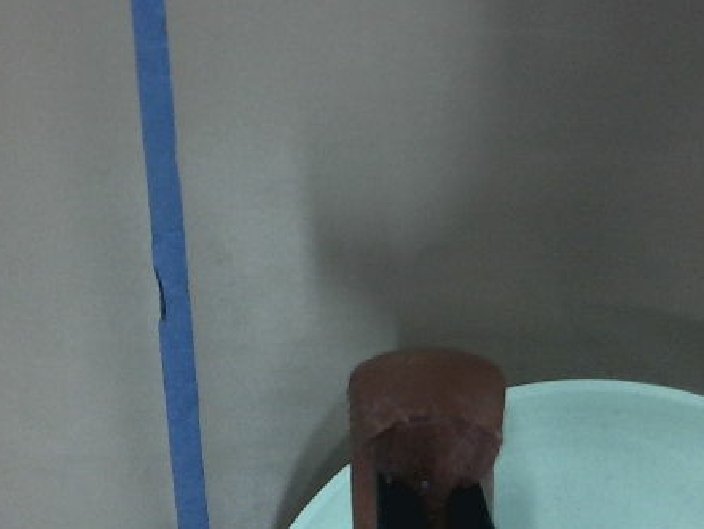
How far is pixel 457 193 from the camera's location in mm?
215

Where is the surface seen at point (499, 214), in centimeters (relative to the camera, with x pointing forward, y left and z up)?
(21.6, -4.3, 1.5)

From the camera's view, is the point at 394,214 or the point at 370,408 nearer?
the point at 370,408

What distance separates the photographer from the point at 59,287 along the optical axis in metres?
0.228

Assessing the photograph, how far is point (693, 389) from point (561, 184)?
0.244ft

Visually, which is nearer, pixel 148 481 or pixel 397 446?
pixel 397 446

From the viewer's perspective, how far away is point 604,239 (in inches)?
8.45

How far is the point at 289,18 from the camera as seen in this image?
0.210 metres

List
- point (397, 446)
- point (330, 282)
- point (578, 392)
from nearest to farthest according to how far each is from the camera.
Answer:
point (397, 446) → point (578, 392) → point (330, 282)

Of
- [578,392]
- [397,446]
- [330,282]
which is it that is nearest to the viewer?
[397,446]

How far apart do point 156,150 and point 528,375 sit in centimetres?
13.0

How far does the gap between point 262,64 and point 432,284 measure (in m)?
0.082

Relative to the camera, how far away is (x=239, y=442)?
0.233 meters

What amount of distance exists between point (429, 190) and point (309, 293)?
48mm

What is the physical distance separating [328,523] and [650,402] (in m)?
0.097

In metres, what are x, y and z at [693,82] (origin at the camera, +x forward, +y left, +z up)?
(0.205, -0.097, 0.052)

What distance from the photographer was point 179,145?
218 mm

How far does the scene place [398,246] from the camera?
0.719ft

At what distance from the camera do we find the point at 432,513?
13.9cm

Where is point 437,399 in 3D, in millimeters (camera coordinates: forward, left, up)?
(147, -17, -27)

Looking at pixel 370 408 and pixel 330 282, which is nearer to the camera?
pixel 370 408

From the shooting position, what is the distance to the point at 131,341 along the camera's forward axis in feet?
0.755

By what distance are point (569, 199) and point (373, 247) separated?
5.9 centimetres
